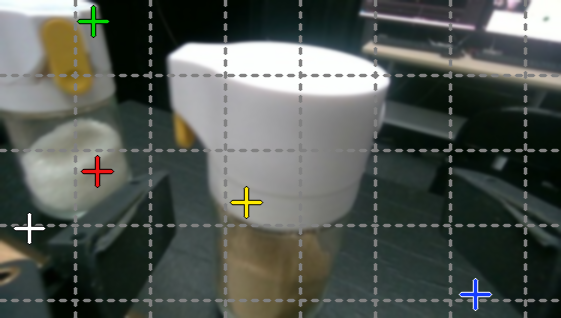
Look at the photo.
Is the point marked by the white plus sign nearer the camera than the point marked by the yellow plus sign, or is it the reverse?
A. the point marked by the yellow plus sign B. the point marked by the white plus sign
A
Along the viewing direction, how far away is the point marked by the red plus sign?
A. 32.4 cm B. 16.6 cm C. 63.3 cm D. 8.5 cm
B
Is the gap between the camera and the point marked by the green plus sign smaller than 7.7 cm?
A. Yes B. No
B
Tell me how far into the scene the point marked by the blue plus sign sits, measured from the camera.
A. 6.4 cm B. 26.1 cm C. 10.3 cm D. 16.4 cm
D
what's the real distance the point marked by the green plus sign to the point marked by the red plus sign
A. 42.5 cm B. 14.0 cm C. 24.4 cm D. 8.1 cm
D
